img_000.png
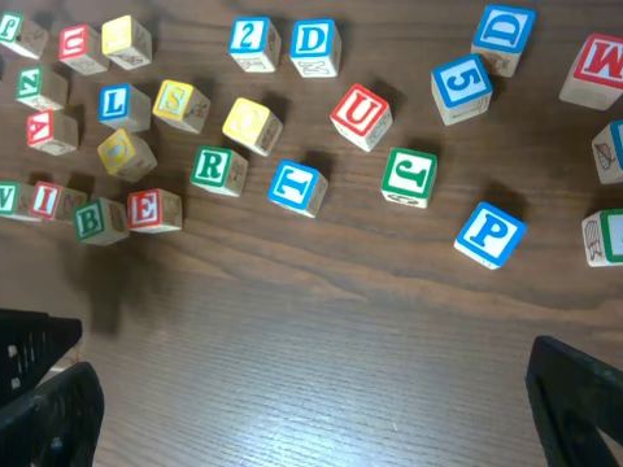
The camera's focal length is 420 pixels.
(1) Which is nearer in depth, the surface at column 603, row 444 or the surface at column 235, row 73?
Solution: the surface at column 603, row 444
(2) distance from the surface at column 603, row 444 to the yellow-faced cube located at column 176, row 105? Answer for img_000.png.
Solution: roughly 32.8 centimeters
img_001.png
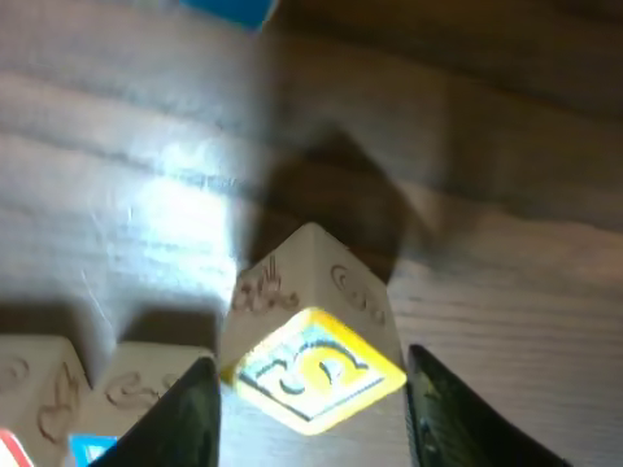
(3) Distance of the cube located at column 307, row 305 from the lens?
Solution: roughly 8.2 centimeters
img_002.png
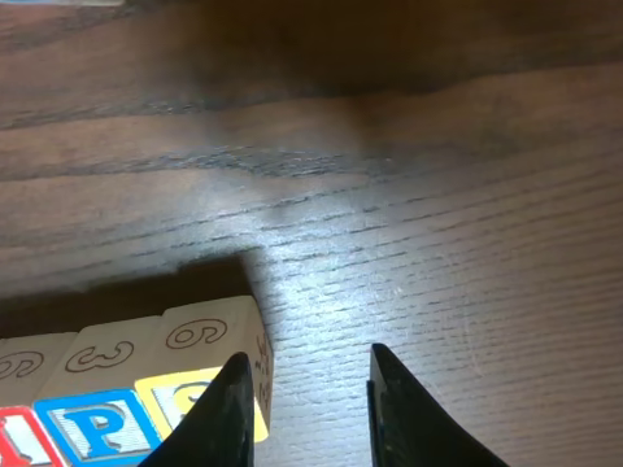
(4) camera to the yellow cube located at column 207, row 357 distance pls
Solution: roughly 11.1 centimeters
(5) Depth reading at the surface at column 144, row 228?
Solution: roughly 12.1 centimeters
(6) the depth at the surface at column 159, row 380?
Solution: roughly 10.9 centimeters
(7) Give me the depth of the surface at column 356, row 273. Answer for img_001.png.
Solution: roughly 10.2 centimeters
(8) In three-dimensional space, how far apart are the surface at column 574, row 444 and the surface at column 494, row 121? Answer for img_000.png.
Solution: roughly 25.1 centimeters
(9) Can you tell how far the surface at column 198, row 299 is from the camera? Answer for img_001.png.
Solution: roughly 11.5 centimeters
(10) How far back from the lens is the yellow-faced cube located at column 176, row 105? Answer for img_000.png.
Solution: roughly 33.0 centimeters
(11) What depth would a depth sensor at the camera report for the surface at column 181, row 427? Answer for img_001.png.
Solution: roughly 6.8 centimeters
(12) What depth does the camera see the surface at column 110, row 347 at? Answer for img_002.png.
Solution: roughly 12.4 centimeters
